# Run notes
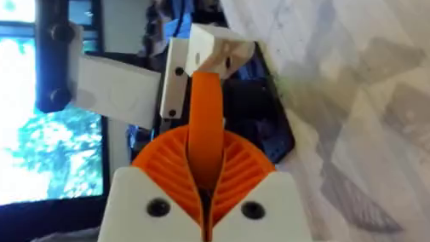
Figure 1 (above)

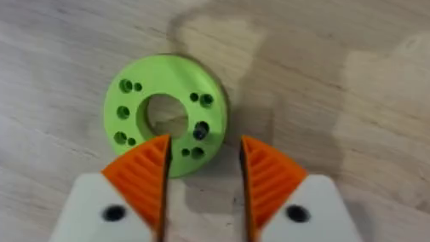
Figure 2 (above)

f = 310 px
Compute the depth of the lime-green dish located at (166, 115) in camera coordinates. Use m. 0.23
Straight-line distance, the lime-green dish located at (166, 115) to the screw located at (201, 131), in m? 0.04
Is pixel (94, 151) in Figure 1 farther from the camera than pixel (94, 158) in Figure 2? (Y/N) Y
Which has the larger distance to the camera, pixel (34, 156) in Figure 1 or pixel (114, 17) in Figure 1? pixel (114, 17) in Figure 1
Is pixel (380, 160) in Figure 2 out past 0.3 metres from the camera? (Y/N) N
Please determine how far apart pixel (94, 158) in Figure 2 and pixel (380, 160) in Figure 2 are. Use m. 0.22
